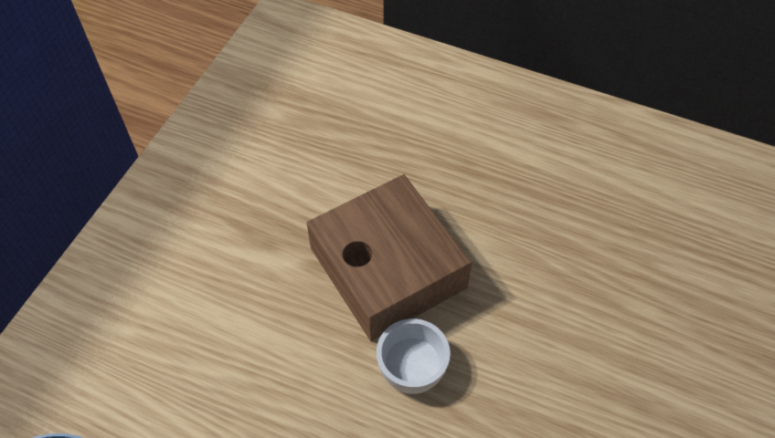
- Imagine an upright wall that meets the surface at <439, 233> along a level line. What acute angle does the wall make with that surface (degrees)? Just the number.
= 90
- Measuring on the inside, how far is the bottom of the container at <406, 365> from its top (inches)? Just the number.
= 0.7
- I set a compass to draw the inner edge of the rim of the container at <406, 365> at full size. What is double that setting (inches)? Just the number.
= 1.6
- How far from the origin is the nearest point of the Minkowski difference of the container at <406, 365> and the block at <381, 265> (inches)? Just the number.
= 0.2
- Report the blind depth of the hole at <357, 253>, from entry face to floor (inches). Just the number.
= 0.8
